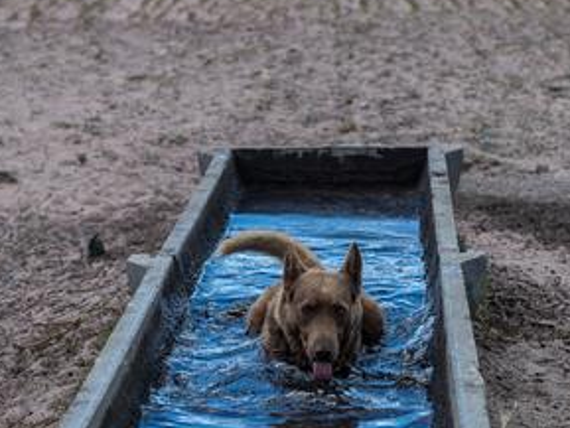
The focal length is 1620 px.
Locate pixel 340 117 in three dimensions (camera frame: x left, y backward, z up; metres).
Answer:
(-0.45, -13.27, 0.79)

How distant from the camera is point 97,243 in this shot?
9567 mm

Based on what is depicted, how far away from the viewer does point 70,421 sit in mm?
5885

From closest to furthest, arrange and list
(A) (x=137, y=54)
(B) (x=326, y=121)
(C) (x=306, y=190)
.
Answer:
(C) (x=306, y=190) → (B) (x=326, y=121) → (A) (x=137, y=54)

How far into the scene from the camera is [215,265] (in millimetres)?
9064

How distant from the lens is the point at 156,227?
1015cm

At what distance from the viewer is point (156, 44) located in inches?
678

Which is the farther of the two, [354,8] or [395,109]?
[354,8]

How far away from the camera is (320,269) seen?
7.40 metres

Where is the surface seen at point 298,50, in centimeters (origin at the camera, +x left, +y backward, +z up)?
(-14, -1660, 168)

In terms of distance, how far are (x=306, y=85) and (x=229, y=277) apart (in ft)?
19.5

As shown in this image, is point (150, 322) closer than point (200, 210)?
Yes

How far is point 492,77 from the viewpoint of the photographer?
593 inches

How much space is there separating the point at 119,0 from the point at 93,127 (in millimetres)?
7783

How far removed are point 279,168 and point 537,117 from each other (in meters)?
3.48

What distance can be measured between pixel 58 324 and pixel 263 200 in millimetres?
2454

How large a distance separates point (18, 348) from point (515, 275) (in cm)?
281

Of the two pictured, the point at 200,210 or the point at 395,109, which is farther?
the point at 395,109

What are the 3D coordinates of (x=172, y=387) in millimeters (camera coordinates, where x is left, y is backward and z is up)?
(503, -7264, -776)

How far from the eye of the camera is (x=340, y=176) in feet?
34.9

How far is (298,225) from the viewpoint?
10.1m

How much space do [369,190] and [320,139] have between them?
1922 mm

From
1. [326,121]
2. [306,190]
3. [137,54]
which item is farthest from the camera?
[137,54]
